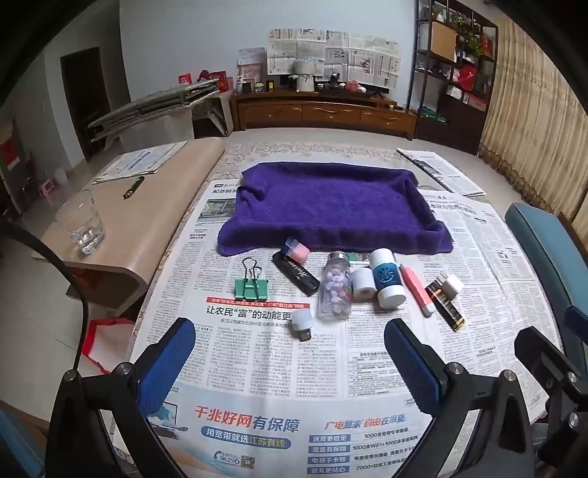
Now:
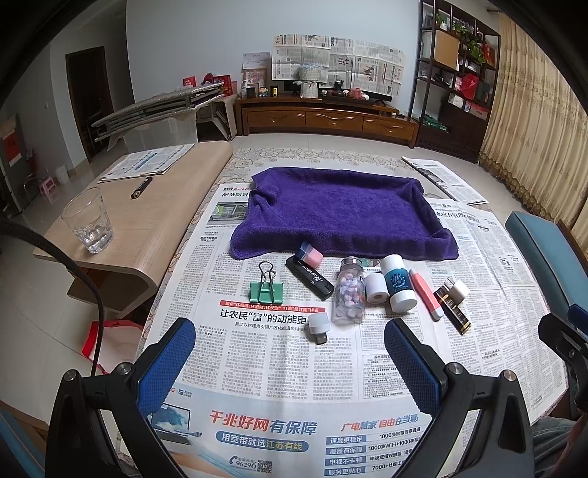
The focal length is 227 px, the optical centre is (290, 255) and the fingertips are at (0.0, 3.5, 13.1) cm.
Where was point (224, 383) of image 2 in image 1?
[209, 379]
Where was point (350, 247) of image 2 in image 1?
[338, 241]
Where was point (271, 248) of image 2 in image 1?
[257, 244]
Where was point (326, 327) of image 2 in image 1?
[309, 323]
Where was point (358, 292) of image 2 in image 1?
[344, 288]
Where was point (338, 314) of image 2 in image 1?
[324, 311]
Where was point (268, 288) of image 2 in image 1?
[252, 284]
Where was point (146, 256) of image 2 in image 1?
[137, 255]
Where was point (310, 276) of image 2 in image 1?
[295, 271]
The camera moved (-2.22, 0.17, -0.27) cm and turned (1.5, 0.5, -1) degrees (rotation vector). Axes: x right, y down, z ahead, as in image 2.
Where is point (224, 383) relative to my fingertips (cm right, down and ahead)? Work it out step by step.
In image 1: (209, 379)
Lens distortion: too large to triangulate
Depth by eye ~ 21.1 cm
Right of the camera ~ -7.2 cm
Down from the camera ~ 13.9 cm
From the fingertips = (right, down, depth) - fingertips = (-7.2, 13.9, 21.1) - (0.0, 3.5, 13.1) = (-7.2, 10.4, 8.0) cm
Between the fingers? no
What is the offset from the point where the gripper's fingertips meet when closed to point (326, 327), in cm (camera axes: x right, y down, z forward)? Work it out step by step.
In image 1: (309, 323)
Lens distortion: small
With the camera's turn undone = (309, 323) rotated by (-1.5, -0.5, 1) degrees = (306, 330)
Parallax in x = 306 - 326 = -20 px
Pixels from centre = 306 - 290 = 16 px
Depth = (focal length * move right - pixels from centre * move ahead) / parallax = (227 * (-2.22) - 16 * (-0.27)) / (-20) = (-503.94 - (-4.32)) / (-20) = -499.62 / (-20) = 25.0 cm
Right of the camera ~ 4.1 cm
Down from the camera ~ 8.2 cm
From the fingertips = (right, down, depth) - fingertips = (4.1, 8.2, 25.0) - (0.0, 3.5, 13.1) = (4.1, 4.7, 11.9) cm
Between the fingers? no
